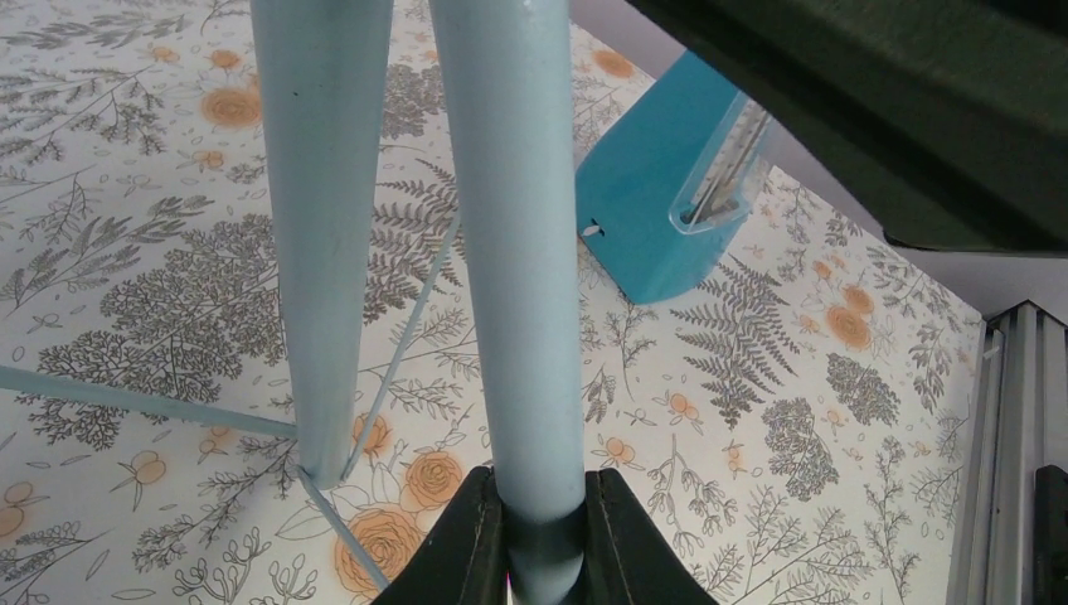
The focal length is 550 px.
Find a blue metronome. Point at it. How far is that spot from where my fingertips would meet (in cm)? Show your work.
Where the fingertips would meet: pixel (546, 498), depth ≈ 9.5 cm
Blue metronome: pixel (673, 170), depth ≈ 32.6 cm
Ahead = object depth - fingertip depth = 32.6 - 9.5 = 23.1 cm
Right of the fingertips ≈ 8.0 cm
Down from the fingertips ≈ -11.2 cm
Total distance = sqrt(ahead^2 + right^2 + down^2) = sqrt(23.1^2 + 8.0^2 + (-11.2)^2) = 26.9 cm
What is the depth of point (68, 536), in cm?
21.3
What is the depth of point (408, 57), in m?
0.462
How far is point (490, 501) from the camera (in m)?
0.077
